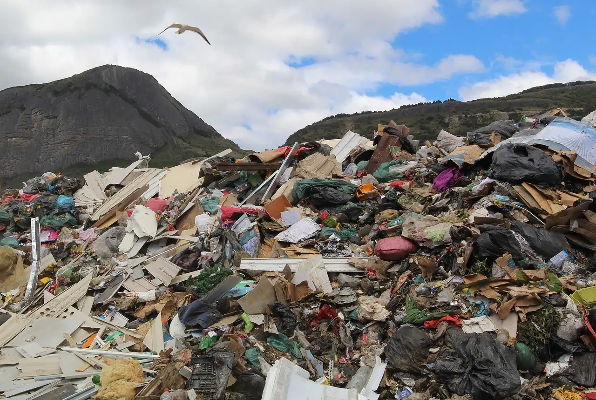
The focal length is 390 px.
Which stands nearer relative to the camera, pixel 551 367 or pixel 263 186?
pixel 551 367

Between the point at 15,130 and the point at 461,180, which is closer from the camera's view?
the point at 461,180

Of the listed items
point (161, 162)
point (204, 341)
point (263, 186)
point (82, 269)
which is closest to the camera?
point (204, 341)

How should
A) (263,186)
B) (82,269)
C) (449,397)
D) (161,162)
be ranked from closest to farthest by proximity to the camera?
(449,397) → (82,269) → (263,186) → (161,162)

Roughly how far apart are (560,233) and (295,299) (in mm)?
3396

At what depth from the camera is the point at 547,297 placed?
384 centimetres

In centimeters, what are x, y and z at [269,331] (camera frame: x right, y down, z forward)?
(-32, 148, 436)

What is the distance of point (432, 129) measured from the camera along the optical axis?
99.9 feet

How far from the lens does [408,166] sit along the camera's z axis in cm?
820

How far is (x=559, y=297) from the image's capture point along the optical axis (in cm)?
384

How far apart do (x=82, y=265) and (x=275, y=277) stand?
3727mm

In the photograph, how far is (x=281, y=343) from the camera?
13.9ft

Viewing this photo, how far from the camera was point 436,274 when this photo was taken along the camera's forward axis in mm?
4770

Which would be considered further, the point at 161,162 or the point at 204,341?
the point at 161,162

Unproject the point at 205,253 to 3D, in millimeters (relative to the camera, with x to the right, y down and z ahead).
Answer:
(-1497, 867, 6266)

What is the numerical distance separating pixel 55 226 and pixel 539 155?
9.34 meters

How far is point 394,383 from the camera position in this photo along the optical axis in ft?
12.1

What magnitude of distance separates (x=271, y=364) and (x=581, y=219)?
4.12 metres

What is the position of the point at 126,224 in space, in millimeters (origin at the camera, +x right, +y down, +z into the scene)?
(-3440, 496, 7777)

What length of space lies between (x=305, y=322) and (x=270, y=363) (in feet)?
2.50

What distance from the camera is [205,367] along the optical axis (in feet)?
11.9

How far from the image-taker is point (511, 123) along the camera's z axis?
9109 mm

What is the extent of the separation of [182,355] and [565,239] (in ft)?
15.3
